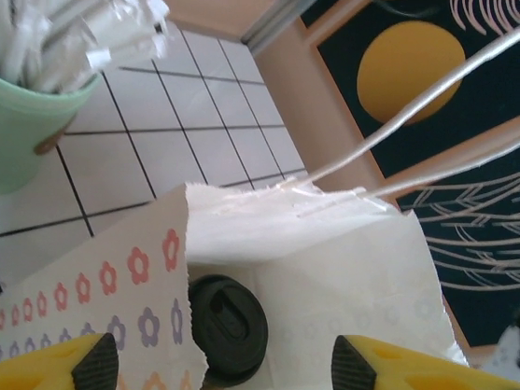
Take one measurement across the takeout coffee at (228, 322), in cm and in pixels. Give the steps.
Actual span ≈ 8.5 cm
Edges: (224, 275), (235, 384)
Span in pixels = √((235 - 224)² + (384 - 275)²) = 110 px
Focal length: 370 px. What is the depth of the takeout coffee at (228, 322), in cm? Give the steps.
Depth = focal length × actual span / span in pixels = 370 × 8.5 / 110 = 28.6 cm
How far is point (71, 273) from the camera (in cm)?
17.9
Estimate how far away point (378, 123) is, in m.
0.712
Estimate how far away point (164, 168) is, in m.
0.498
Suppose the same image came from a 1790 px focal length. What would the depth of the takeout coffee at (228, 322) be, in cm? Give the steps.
Depth = focal length × actual span / span in pixels = 1790 × 8.5 / 110 = 138.3 cm
